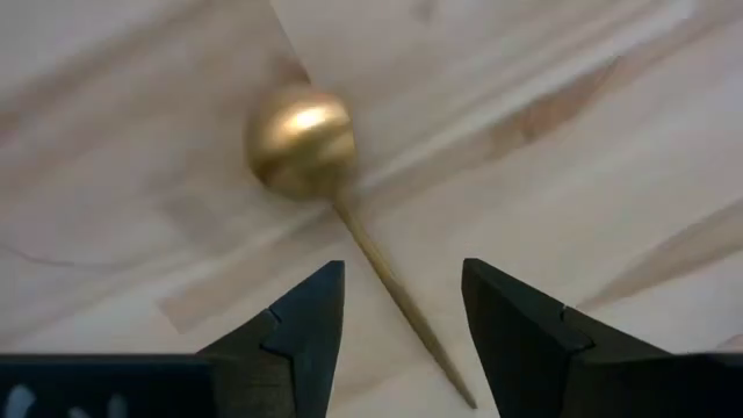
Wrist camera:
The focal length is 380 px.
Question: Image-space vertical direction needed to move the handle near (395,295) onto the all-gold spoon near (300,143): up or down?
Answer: Up

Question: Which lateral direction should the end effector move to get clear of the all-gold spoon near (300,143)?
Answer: Right

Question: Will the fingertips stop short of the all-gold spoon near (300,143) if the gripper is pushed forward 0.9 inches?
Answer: Yes

